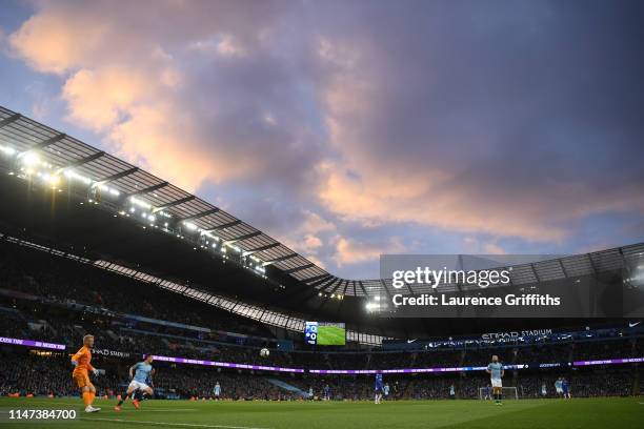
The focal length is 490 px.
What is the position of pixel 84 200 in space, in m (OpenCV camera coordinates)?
(-20.48, -1.23, 42.66)

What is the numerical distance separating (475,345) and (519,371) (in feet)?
24.2

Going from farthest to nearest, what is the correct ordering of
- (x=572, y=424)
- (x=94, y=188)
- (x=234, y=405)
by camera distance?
(x=94, y=188)
(x=234, y=405)
(x=572, y=424)

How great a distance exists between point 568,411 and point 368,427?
23.7 ft

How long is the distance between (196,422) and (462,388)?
67.9 m

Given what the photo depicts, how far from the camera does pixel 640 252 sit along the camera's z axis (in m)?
55.6

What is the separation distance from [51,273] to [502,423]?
56100mm

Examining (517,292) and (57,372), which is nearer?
(57,372)

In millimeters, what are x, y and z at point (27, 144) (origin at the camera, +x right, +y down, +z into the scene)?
(-22116, -5262, 37156)

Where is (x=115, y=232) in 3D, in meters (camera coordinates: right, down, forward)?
(-21.69, 1.93, 51.84)

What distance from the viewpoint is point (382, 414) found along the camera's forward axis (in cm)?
1462

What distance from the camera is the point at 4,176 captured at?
39.7 meters

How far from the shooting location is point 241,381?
6825cm

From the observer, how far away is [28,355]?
4603cm

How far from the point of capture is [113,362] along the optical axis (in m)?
53.8

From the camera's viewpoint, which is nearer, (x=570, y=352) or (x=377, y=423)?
(x=377, y=423)

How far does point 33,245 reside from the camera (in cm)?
5469

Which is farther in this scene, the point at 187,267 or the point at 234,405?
the point at 187,267

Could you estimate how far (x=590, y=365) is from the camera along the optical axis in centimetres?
6575

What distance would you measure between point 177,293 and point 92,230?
2211 cm

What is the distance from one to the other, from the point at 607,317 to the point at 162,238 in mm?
58900

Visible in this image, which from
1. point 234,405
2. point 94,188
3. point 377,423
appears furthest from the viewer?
point 94,188

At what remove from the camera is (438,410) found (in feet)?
55.6
